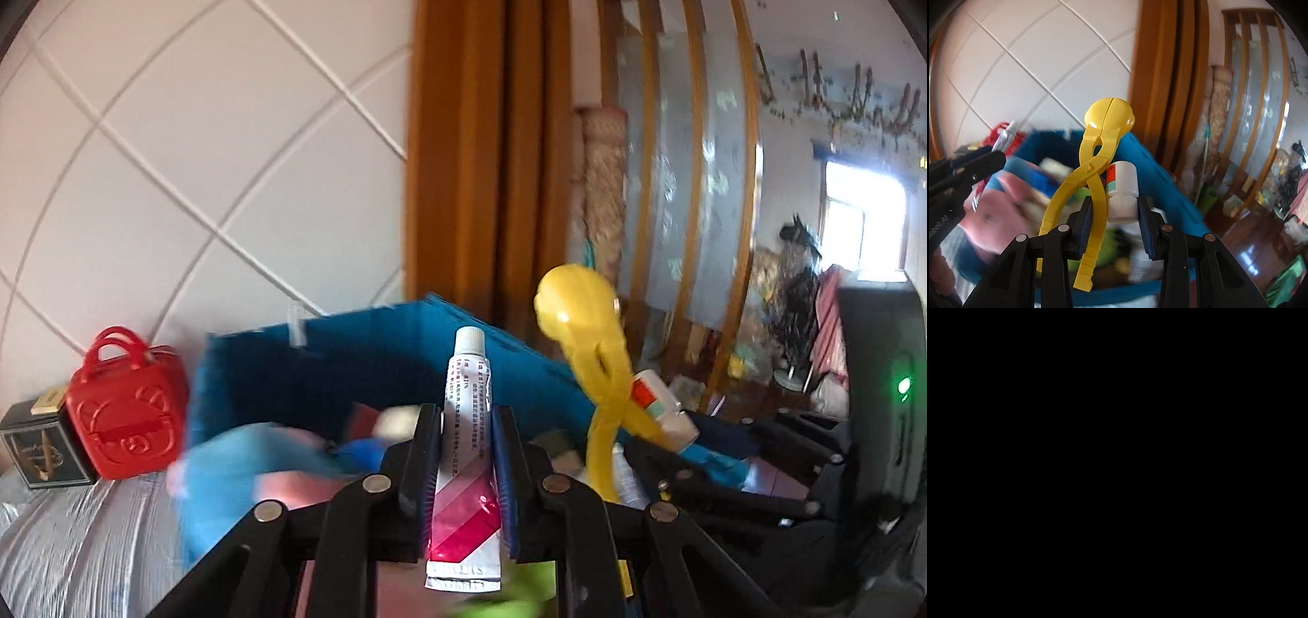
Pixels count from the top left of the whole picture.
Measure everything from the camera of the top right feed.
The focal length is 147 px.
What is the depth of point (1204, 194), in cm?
108.3
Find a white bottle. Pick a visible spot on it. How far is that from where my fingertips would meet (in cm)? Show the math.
Where the fingertips would meet: pixel (1117, 201), depth ≈ 12.9 cm
White bottle: pixel (1122, 189), depth ≈ 10.8 cm
Ahead = object depth - fingertip depth = 10.8 - 12.9 = -2.1 cm
Right of the fingertips ≈ 0.4 cm
Down from the fingertips ≈ -1.6 cm
Total distance = sqrt(ahead^2 + right^2 + down^2) = sqrt((-2.1)^2 + 0.4^2 + (-1.6)^2) = 2.7 cm
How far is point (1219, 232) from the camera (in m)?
0.983
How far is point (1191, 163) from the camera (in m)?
0.995
